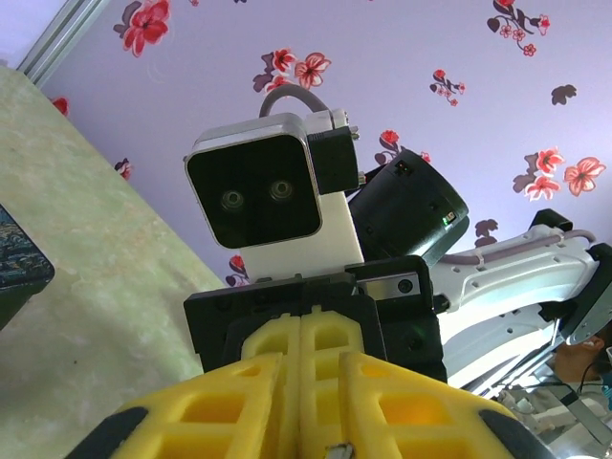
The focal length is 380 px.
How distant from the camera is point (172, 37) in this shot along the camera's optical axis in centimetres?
70.0

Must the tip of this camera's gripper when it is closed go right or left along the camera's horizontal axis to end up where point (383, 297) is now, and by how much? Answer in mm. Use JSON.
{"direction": "right", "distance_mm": 31}

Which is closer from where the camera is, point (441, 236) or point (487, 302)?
point (441, 236)

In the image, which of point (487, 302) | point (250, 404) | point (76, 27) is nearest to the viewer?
point (250, 404)

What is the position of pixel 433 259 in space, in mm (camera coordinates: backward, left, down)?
(-242, -82, 20)

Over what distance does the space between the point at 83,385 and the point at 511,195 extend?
27.33 inches

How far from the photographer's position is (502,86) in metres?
0.655

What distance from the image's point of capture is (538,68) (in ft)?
2.108

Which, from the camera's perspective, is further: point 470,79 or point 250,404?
point 470,79

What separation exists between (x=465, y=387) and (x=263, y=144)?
15.13 inches

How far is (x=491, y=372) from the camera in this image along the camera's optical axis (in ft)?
1.293

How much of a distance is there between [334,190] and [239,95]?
0.628 meters

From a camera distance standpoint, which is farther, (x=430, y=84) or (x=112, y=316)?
(x=430, y=84)

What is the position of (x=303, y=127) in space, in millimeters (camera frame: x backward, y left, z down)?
(-134, 1, -36)

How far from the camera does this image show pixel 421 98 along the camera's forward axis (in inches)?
26.56

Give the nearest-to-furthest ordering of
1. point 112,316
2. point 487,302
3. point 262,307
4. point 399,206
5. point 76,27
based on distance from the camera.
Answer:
1. point 262,307
2. point 399,206
3. point 487,302
4. point 112,316
5. point 76,27

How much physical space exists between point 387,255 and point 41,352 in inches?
12.01

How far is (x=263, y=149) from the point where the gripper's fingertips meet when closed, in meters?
0.065

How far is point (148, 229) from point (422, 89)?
0.533 m

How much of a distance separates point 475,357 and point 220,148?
35.6cm

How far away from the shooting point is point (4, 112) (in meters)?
0.538

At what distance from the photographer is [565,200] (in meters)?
0.663

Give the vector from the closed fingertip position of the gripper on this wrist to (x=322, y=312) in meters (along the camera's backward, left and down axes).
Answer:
(-0.032, -0.005, -0.002)

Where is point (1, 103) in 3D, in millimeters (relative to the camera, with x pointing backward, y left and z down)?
(-550, 450, -185)

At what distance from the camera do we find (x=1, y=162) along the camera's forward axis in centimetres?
45.5

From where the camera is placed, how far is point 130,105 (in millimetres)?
726

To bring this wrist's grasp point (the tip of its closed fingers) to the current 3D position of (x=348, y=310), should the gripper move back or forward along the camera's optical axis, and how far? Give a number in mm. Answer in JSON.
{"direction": "forward", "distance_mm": 31}
